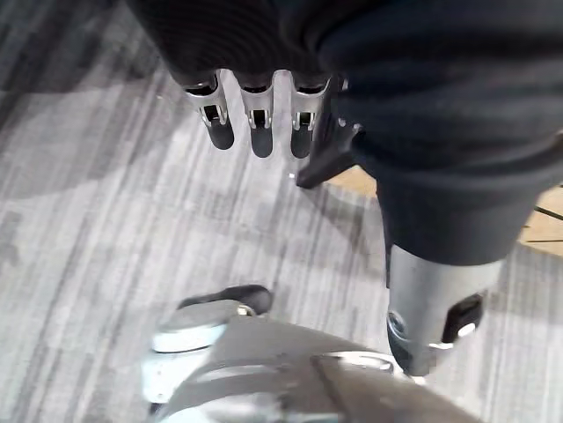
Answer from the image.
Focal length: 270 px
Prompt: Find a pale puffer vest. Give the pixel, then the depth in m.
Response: can't see any pale puffer vest

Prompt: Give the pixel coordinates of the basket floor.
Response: not visible

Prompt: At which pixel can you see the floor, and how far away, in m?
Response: [89, 221], 0.537 meters

